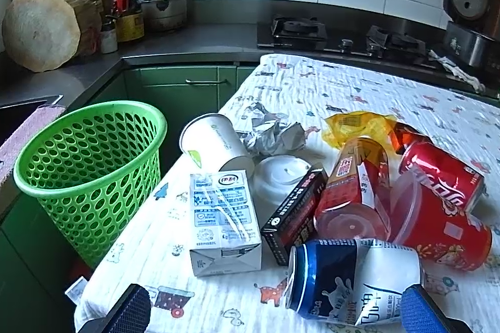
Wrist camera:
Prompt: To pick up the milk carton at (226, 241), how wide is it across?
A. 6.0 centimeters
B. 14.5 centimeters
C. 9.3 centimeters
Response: A. 6.0 centimeters

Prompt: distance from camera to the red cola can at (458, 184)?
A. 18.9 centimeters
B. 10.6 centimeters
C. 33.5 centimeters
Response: C. 33.5 centimeters

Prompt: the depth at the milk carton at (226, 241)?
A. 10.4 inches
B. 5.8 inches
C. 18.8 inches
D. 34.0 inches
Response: A. 10.4 inches

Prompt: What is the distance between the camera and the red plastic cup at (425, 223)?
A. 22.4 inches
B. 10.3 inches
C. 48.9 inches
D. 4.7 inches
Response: B. 10.3 inches

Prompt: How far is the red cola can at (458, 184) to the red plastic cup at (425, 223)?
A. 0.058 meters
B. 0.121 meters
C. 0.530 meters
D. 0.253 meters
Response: B. 0.121 meters

